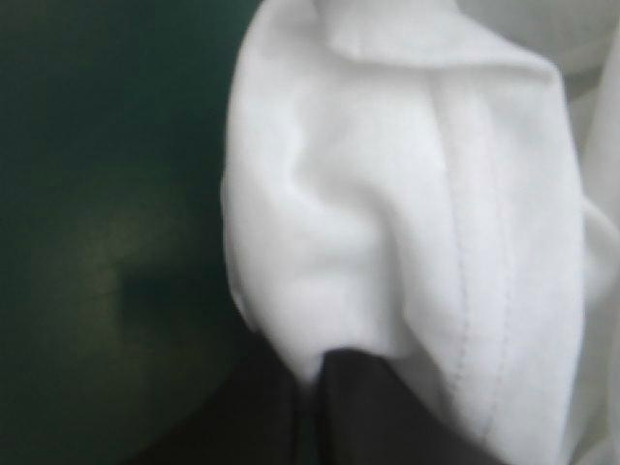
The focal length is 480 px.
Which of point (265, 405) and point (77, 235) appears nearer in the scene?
point (265, 405)

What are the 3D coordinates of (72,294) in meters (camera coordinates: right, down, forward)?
(-0.060, 0.022, 0.124)

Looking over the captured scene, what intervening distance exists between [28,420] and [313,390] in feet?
0.29

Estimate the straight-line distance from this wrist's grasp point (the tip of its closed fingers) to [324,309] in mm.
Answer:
36

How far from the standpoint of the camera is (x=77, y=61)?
0.12 meters

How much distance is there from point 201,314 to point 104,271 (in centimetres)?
2.7

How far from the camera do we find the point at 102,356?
126 millimetres

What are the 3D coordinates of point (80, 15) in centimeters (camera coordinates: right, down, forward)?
(-5.3, -4.5, 11.3)

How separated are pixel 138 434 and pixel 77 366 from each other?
0.02 meters

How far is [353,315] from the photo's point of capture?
0.287ft

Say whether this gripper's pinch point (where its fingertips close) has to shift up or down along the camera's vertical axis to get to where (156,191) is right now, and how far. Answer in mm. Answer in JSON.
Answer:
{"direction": "up", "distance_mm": 36}

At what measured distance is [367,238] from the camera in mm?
87

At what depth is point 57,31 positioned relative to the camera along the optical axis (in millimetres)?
114

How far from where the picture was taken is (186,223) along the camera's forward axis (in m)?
0.12

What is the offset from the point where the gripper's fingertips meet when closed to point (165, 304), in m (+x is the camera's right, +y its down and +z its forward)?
(-0.038, -0.007, 0.003)

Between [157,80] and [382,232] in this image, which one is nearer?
[382,232]

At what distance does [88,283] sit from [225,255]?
0.118ft

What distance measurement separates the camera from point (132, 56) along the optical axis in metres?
0.11

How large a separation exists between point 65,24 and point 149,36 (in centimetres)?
2.0

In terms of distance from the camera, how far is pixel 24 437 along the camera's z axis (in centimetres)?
12.8

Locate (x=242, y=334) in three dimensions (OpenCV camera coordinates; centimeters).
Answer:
(-1.6, 3.2, 12.3)

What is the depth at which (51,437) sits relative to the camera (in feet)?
0.42

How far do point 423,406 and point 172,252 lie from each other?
7.3 cm

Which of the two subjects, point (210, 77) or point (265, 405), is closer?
point (265, 405)
